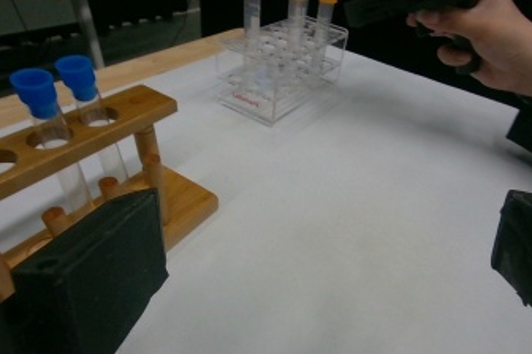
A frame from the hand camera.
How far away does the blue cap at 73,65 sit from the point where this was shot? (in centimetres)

18.0 centimetres

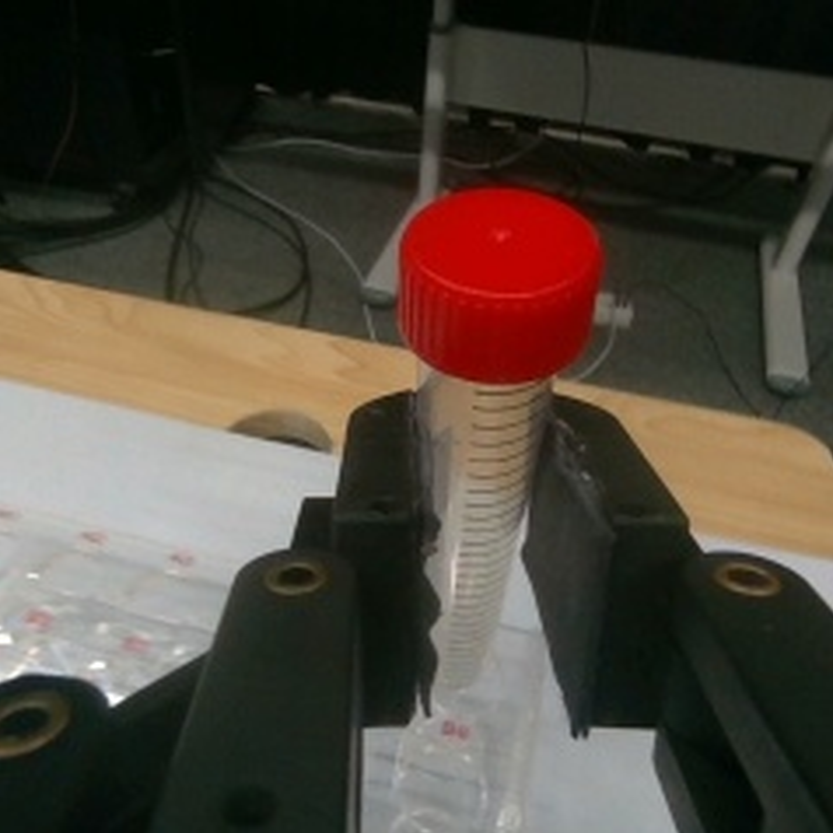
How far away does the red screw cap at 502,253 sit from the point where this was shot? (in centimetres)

6.8 centimetres

